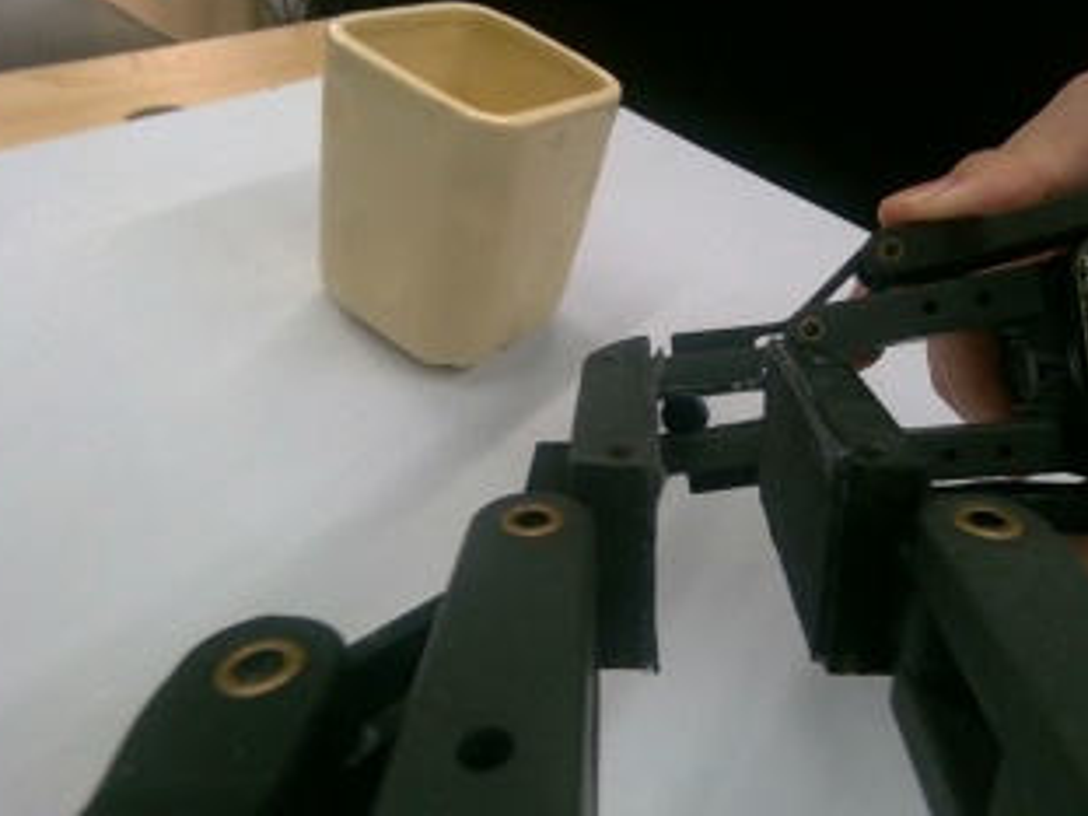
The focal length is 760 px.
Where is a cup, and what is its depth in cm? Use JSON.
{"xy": [460, 187], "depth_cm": 24.6}
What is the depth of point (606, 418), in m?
0.090
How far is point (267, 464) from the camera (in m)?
0.253
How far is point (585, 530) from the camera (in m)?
0.073
